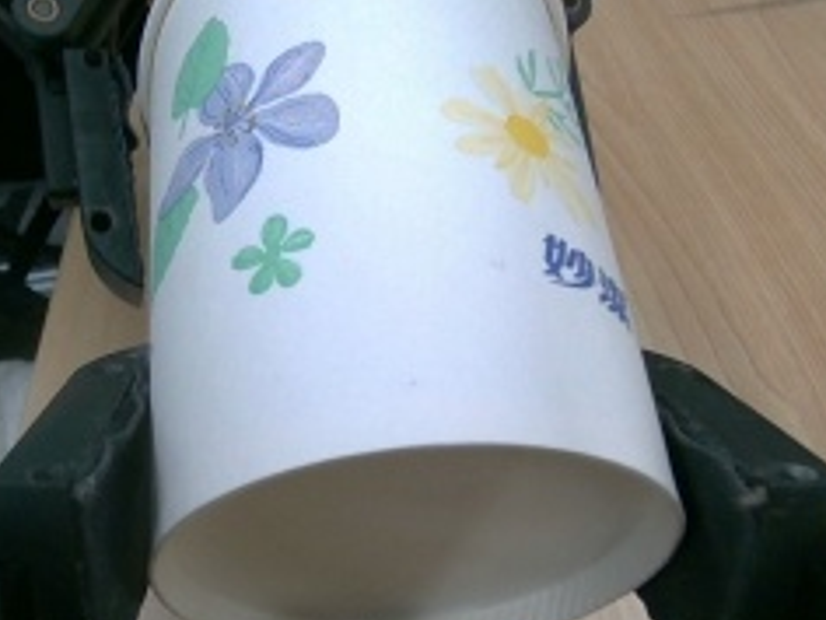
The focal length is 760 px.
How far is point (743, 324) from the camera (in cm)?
25.2
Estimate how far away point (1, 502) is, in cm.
6.6
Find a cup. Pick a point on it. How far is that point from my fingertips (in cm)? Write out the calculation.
Where the fingertips would meet: at (376, 404), depth: about 11.2 cm
Cup: at (400, 292), depth: about 6.7 cm
Ahead = object depth - fingertip depth = 6.7 - 11.2 = -4.5 cm
Right of the fingertips: about -0.1 cm
Down from the fingertips: about -1.2 cm
Distance = sqrt(ahead^2 + right^2 + down^2) = sqrt((-4.5)^2 + (-0.1)^2 + (-1.2)^2) = 4.7 cm
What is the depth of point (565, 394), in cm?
6.6
